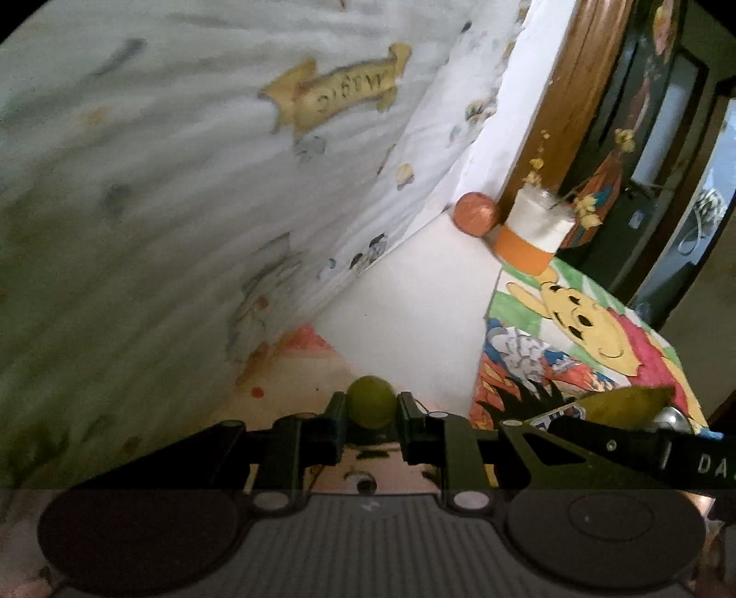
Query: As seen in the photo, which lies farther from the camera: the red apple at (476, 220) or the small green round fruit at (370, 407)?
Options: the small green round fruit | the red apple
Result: the red apple
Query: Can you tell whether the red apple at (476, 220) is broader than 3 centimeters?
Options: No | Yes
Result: Yes
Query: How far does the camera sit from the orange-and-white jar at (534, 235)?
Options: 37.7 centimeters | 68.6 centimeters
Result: 37.7 centimeters
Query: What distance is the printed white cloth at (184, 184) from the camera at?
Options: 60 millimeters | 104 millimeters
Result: 60 millimeters
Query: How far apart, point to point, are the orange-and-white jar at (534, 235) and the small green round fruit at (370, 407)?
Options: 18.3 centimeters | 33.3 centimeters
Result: 33.3 centimeters
